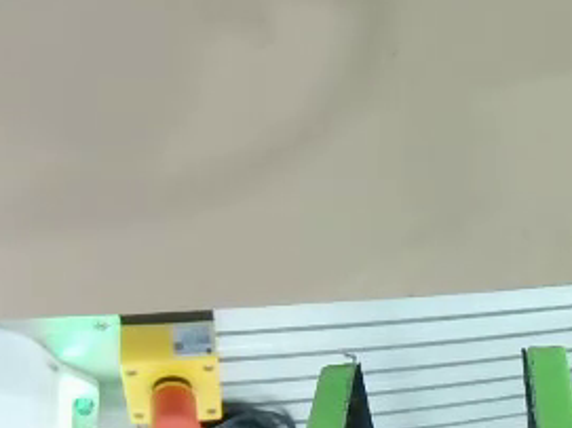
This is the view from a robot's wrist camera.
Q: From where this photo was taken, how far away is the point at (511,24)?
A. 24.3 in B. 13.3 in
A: B
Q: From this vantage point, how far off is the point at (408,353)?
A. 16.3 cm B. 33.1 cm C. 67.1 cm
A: C
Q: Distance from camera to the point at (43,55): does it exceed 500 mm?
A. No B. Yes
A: A
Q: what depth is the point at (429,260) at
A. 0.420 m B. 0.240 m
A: A
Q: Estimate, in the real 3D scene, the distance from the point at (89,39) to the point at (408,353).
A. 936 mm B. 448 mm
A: B
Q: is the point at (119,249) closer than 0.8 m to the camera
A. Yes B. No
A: A
